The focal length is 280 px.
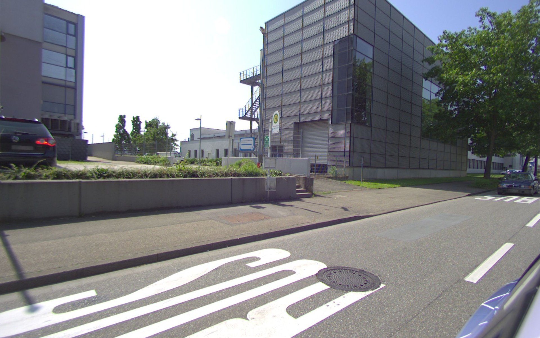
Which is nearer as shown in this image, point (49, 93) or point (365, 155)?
point (365, 155)

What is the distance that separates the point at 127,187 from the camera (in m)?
7.12

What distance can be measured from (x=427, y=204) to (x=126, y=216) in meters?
11.2

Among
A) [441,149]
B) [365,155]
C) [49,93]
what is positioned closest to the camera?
[365,155]

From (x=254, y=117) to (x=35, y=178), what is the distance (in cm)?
2926

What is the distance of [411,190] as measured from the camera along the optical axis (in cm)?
1598

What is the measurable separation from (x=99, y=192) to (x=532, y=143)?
152ft

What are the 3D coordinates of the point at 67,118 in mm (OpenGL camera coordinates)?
(-19428, 4415, -27238)

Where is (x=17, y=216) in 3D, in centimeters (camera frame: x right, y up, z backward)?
(-511, -100, -575)

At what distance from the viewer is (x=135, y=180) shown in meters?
7.24

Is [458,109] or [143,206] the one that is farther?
[458,109]

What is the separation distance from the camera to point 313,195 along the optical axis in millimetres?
12014

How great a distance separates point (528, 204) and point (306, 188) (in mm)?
9253

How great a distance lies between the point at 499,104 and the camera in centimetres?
2083

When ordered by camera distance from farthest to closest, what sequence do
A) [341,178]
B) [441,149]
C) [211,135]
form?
[211,135] → [441,149] → [341,178]

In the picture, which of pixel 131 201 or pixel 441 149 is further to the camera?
pixel 441 149

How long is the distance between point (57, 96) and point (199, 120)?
13.6 meters

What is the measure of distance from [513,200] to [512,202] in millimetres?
1448

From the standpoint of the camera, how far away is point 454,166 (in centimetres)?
3896

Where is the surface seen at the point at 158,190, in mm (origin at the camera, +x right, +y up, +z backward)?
(-2951, -647, -7630)

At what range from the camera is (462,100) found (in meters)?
28.4

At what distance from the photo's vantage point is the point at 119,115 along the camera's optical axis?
236ft

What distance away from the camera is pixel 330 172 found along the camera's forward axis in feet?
68.1
